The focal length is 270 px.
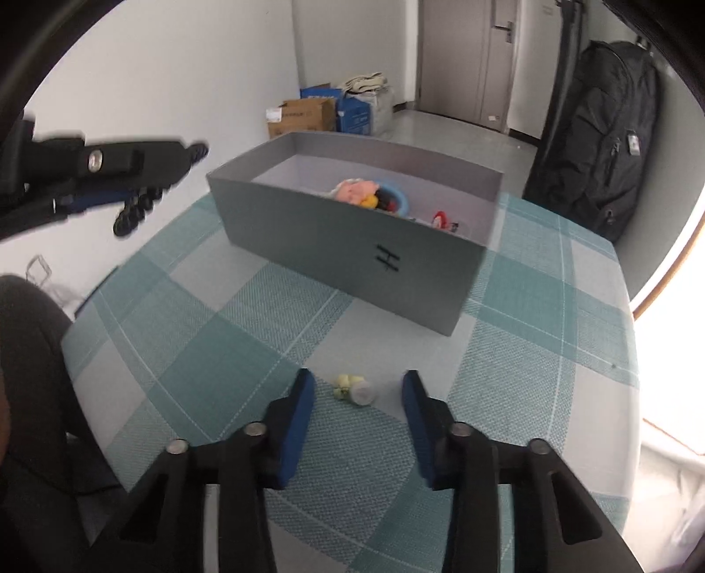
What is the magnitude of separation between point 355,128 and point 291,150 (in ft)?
3.93

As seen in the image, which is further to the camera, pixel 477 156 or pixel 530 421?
pixel 477 156

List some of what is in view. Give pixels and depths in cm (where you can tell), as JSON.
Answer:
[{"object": "hair tie", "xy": [132, 216]}, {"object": "grey box", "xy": [352, 251], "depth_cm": 13.4}, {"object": "dark trousers", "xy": [31, 374]}]

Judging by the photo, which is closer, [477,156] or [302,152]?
[302,152]

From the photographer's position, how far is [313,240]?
142mm

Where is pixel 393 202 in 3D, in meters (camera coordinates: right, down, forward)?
(0.026, -0.077, 0.193)

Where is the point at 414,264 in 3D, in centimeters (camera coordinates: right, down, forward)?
(2.5, -1.9, 11.9)

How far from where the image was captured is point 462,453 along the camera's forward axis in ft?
0.21

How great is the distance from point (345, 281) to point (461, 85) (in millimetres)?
2508

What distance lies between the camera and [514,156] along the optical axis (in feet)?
4.62

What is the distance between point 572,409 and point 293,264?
192 mm

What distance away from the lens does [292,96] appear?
99.0 cm

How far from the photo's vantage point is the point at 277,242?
0.528 ft

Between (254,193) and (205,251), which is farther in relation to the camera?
(205,251)

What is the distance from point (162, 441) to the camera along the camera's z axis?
0.10 metres

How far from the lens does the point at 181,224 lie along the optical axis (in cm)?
22.0

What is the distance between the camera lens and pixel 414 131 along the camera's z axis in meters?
1.56

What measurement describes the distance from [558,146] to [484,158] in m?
1.23
